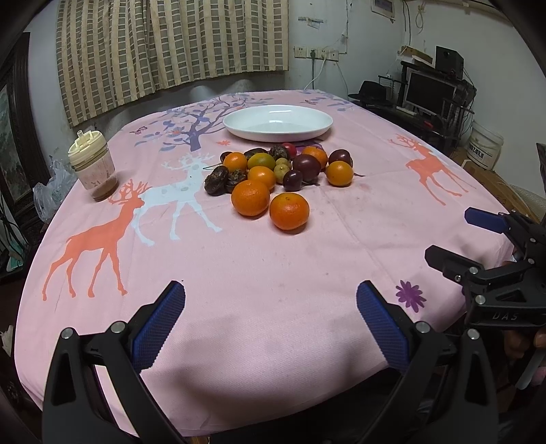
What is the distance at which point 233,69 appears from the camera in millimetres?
976

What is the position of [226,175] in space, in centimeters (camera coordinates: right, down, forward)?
(-5.9, -6.6, 27.1)

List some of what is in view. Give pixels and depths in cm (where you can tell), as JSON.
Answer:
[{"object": "monitor", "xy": [429, 92]}, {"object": "white oval plate", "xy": [277, 122], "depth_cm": 49.1}, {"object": "lidded plastic cup", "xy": [92, 167]}]

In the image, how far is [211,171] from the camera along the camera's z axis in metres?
0.33

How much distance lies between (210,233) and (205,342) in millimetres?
123

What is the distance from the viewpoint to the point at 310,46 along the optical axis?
100.0cm

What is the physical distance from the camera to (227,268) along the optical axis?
0.649 feet

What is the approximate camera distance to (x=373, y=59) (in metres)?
1.10

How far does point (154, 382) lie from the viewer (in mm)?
113

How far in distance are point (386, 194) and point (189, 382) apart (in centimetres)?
31.9

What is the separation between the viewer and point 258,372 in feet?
0.41

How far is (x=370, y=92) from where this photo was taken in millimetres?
1092

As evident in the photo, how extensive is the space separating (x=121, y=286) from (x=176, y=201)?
143 mm

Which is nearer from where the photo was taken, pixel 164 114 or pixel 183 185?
pixel 183 185

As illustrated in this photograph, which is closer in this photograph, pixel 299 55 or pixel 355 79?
pixel 299 55

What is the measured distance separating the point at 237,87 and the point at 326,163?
112.0 cm

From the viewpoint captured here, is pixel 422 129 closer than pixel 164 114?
No

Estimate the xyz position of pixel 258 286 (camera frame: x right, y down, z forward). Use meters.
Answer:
(-0.010, 0.055, 0.182)
